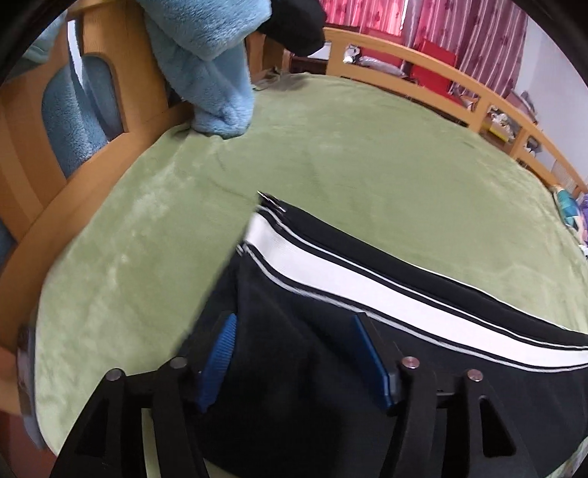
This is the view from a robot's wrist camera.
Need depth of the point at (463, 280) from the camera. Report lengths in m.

0.24 metres.

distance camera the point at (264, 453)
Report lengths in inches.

4 inches.

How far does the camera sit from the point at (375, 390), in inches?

3 inches.

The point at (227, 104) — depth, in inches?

14 inches.

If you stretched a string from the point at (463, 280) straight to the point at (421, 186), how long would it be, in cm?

19 centimetres.

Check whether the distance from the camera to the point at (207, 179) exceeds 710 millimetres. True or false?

False.

